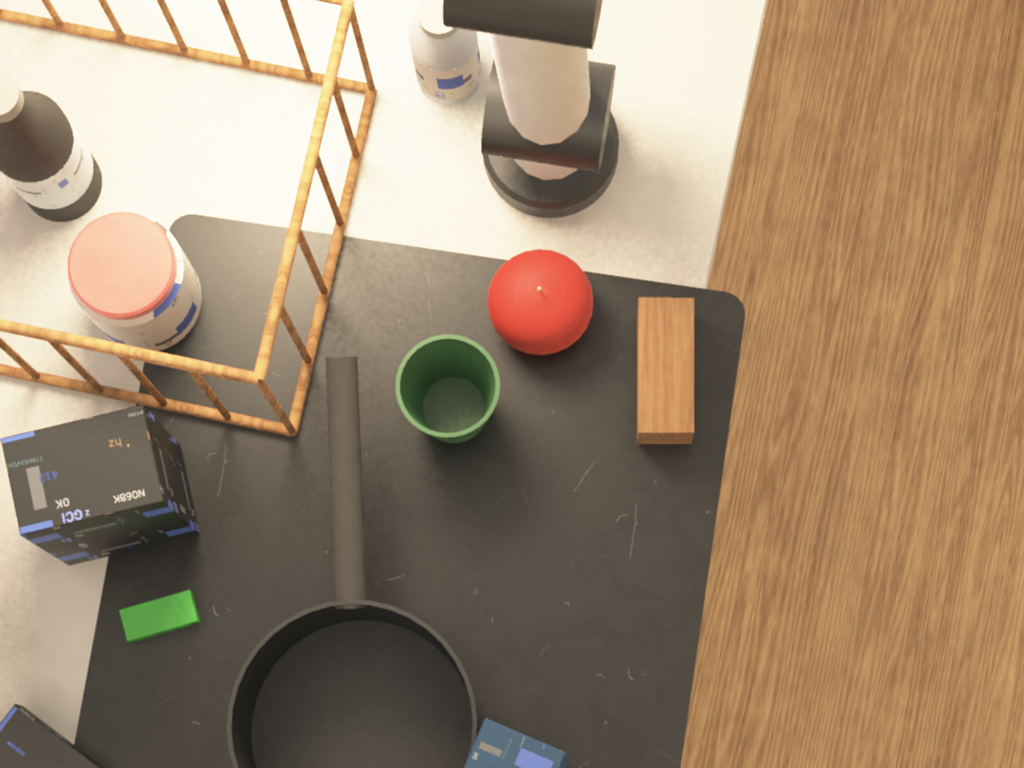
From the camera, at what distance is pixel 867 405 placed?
2624 mm

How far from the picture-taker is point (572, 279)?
1915 millimetres

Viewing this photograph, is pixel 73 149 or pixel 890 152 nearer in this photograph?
pixel 73 149

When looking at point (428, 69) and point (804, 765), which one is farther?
point (804, 765)

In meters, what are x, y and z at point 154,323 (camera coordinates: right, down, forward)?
(-0.251, -0.042, 1.892)

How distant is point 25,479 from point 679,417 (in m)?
0.458

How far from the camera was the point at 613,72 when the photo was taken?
1.857 m

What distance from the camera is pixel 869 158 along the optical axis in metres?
2.669

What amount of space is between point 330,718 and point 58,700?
196 mm

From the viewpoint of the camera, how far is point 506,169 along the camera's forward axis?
1960 mm

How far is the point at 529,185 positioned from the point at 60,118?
340 millimetres

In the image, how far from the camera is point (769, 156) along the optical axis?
8.766ft

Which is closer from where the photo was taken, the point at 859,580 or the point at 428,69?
the point at 428,69

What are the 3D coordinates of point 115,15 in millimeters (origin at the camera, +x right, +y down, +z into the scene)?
(-297, -276, 2025)

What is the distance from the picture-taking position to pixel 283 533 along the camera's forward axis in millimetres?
1950

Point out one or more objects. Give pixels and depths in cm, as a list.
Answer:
- jar (134,281): 186.4 cm
- bottle (443,56): 189.8 cm

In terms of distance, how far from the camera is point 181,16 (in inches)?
79.67

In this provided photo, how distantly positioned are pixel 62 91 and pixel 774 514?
2.963ft
